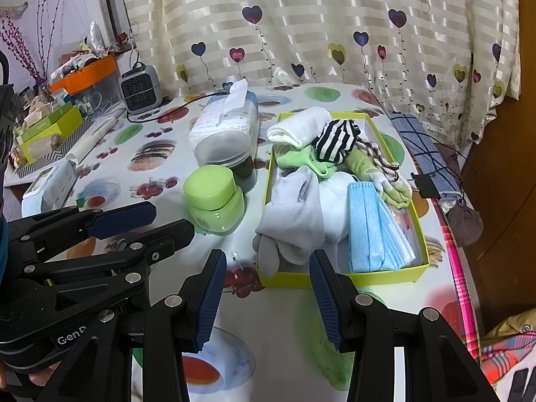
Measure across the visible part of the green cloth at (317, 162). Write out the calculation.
True size ≈ 5.6 cm
Edge pixels: (285, 153), (336, 168)
Size in pixels = sqrt((336 - 285)^2 + (168 - 153)^2) = 53 px
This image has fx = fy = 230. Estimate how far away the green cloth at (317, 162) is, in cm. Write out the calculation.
Distance = focal length * true size / size in pixels = 230 * 5.6 / 53 = 24.3 cm
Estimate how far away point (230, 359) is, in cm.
15.6
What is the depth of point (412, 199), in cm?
25.4
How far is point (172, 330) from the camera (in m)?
0.06
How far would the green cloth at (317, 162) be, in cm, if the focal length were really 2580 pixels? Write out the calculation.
Distance = focal length * true size / size in pixels = 2580 * 5.6 / 53 = 272.6 cm
